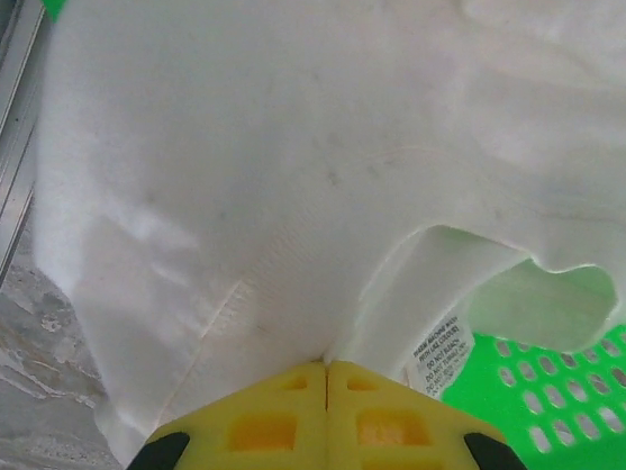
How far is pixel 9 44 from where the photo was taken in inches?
6.98

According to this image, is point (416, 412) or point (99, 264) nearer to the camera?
point (416, 412)

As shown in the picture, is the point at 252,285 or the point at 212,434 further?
the point at 252,285

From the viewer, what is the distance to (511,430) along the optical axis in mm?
134

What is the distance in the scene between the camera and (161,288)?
104mm

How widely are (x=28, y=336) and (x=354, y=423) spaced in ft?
0.71

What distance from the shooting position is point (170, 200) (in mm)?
104

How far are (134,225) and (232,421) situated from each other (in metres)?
0.06

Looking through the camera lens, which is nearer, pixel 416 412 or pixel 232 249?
pixel 416 412

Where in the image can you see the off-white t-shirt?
(235, 142)

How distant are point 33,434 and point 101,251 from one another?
0.668 feet

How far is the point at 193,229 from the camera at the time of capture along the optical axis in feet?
0.34

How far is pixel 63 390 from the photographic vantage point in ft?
0.77

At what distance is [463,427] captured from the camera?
65 millimetres

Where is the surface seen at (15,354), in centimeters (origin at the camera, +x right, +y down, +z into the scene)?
(-15.2, 6.1, 22.7)

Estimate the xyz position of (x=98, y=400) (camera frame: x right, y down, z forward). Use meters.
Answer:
(-0.114, 0.088, 0.237)

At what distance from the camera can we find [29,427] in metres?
0.24

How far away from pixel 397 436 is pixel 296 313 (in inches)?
1.47
